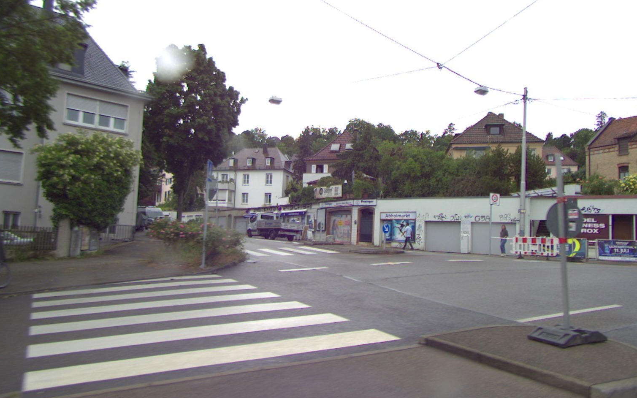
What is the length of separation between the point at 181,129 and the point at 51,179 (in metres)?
14.2

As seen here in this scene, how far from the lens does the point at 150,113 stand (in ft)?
97.8

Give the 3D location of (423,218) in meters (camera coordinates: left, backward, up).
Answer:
(-7.27, -29.49, -1.32)

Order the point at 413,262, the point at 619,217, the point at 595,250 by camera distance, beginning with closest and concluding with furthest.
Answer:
the point at 413,262 → the point at 595,250 → the point at 619,217

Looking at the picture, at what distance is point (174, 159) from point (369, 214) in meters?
15.9

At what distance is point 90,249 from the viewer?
16301 millimetres

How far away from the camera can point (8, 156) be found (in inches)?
762

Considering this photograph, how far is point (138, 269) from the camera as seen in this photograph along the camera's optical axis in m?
10.8

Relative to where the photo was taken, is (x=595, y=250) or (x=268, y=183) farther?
(x=268, y=183)

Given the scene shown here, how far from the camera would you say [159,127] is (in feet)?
93.5

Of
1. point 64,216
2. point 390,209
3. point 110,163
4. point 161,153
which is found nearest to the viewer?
point 64,216

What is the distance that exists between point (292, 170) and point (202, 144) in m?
32.7

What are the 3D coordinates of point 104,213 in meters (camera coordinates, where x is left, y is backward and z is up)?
(8.77, -16.41, -0.55)

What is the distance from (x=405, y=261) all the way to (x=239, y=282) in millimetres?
5817

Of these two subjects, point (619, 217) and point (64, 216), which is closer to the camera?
point (64, 216)

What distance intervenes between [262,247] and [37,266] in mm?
9364

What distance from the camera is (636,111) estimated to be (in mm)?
50723

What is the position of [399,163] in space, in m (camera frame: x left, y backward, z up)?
(-6.86, -35.95, 2.89)

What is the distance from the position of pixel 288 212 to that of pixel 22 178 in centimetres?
2360

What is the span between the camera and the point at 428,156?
3609 cm

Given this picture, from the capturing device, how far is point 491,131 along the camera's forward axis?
4658 centimetres

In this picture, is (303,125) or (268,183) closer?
(303,125)

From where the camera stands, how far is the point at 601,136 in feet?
166
